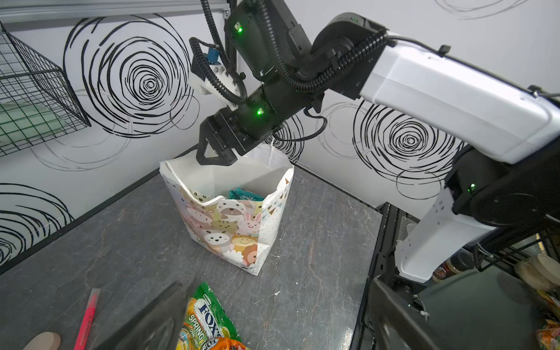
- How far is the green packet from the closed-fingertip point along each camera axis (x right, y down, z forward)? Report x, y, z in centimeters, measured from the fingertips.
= -13.9, 21.8, 28.6
